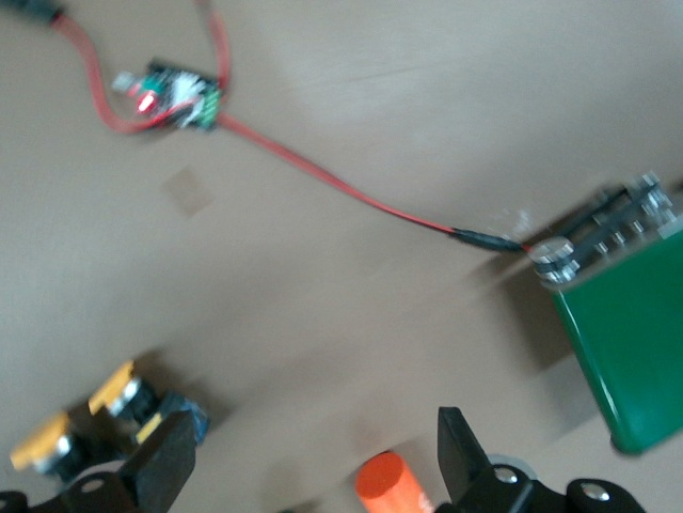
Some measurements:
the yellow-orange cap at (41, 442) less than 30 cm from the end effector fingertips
Yes
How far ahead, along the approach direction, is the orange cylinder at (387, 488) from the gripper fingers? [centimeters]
Approx. 14.3 cm.
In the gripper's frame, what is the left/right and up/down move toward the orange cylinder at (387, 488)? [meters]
Aligning the claw with the orange cylinder at (387, 488) in the end effector's frame takes 0.043 m right and 0.126 m down.
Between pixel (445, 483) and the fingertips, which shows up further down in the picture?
Pixel (445, 483) is further down in the picture.
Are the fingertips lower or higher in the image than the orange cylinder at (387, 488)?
In the image, the fingertips appear higher than the orange cylinder at (387, 488).
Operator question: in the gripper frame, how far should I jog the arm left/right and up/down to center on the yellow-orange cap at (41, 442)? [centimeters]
Move the gripper 19.8 cm left and 7.2 cm down.
